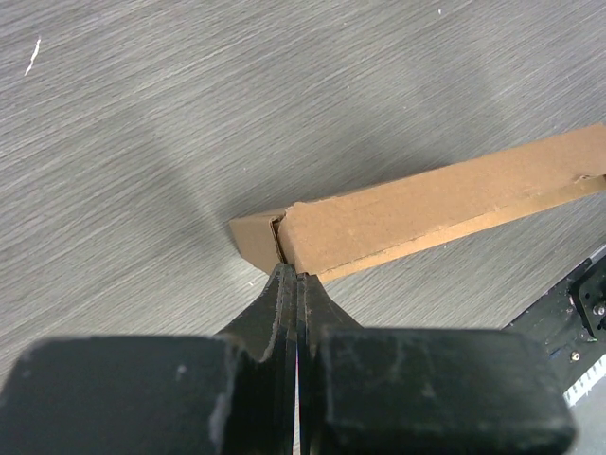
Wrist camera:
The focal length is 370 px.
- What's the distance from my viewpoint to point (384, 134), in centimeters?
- 30.7 cm
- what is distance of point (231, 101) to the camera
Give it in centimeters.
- 26.7 cm
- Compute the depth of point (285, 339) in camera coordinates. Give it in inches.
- 3.1 in
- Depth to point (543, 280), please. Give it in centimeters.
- 37.3 cm
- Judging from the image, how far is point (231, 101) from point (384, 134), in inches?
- 5.0 in
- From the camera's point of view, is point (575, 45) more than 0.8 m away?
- no
